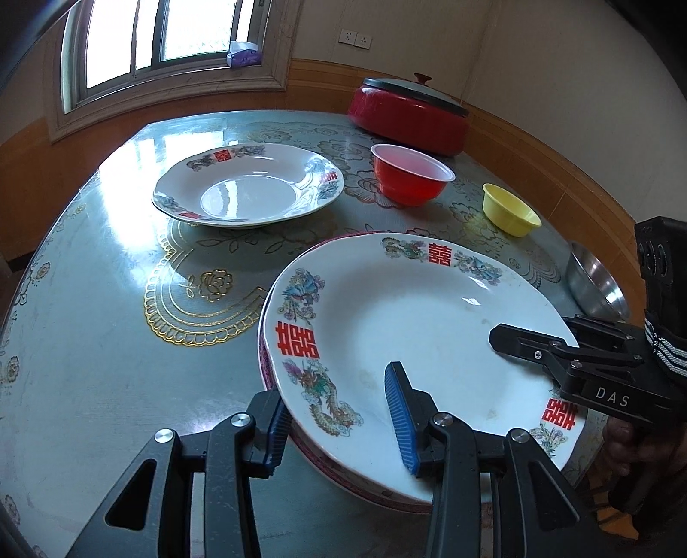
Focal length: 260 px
Give me the range from the camera to the surface at (439, 283). I need it in inches.
Answer: 7.7 inches
Between the surface at (232, 286) and the surface at (386, 119), which is further from where the shot was taken?
Answer: The surface at (386, 119)
Answer this for the image: the surface at (297, 495) closer to the camera than the surface at (452, 176)? (yes/no)
Answer: Yes
Report the point-to-point distance between the surface at (439, 283) and the surface at (443, 296). I need it in inches.
Answer: 0.4 inches
